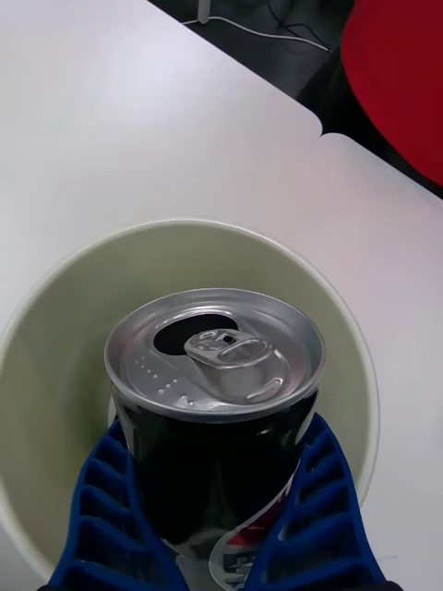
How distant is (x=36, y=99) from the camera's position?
1.751ft

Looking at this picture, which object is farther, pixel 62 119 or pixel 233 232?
pixel 62 119

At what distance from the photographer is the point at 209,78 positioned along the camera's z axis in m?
0.599

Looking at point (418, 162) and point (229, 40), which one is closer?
point (418, 162)

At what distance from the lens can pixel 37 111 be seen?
52.6 cm

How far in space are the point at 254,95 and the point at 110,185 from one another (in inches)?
11.46

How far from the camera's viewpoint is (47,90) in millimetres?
543

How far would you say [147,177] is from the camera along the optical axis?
510 mm

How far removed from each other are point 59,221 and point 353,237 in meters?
0.400

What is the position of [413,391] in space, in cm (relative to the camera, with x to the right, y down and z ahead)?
(23.7, 11.5, 44.3)

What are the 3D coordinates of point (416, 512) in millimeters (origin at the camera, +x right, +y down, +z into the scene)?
(215, 236, 393)

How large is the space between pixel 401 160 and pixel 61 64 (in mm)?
566

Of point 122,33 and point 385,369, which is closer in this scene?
point 385,369

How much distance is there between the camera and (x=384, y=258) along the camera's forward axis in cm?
50.9

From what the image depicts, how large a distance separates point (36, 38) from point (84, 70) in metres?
0.100

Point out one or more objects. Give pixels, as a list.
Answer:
- can (218, 407)

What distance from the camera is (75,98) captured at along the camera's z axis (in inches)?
21.47

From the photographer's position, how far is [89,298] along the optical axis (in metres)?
0.244
